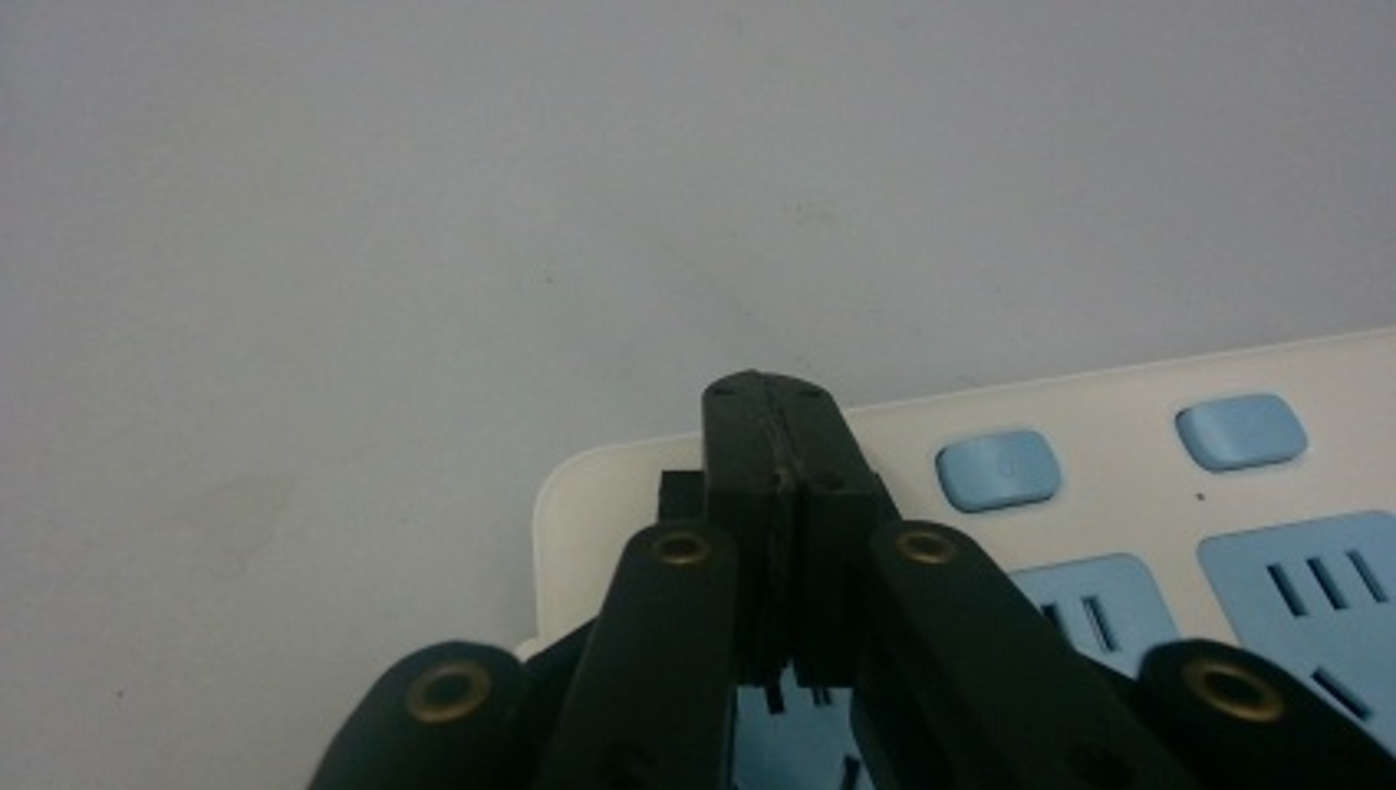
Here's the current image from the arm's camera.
What distance separates the white power strip from the camera (millimetres)? Leave out the unit.
111
What does the blue button at pixel 995,469 measure across (millimetres)? Leave out the unit.
11
Distance of the blue button at pixel 995,469 from the lens (millimetres)? Leave out the unit.
112
How long is the blue button at pixel 995,469 (millimetres)? Leave out the unit.
18
